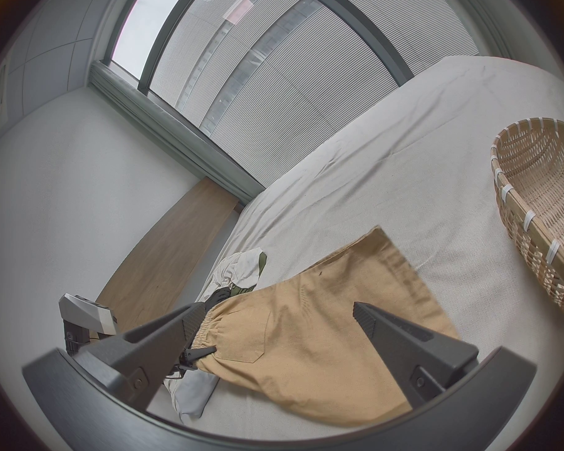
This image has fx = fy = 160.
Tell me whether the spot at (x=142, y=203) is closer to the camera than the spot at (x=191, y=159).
yes

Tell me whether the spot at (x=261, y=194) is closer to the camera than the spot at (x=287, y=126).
no

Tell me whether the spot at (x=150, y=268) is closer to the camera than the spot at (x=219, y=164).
yes

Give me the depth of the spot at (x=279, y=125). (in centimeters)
about 108.2 cm

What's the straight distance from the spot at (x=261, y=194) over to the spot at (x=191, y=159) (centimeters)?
about 69.3 cm

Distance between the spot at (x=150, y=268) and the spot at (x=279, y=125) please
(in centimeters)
about 130.1 cm

